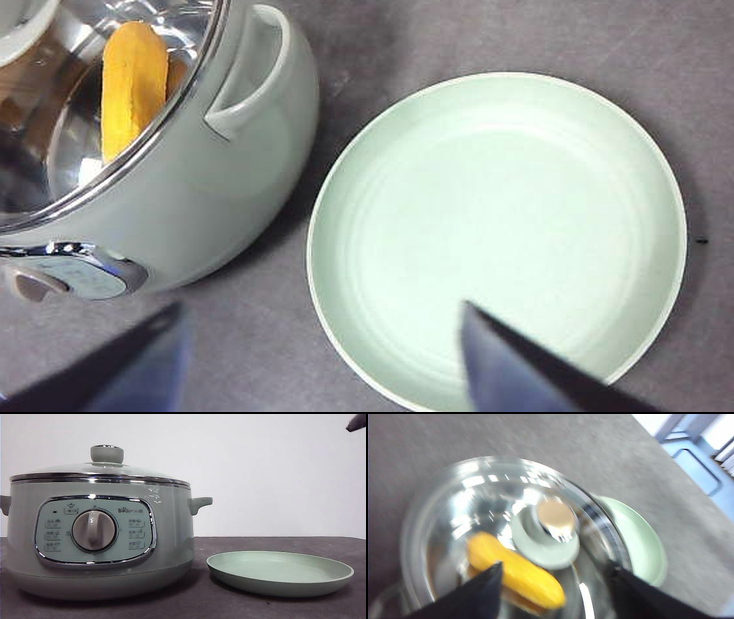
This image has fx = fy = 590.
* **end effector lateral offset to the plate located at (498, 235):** 10.0 cm right
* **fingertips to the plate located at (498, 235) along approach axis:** 19.3 cm
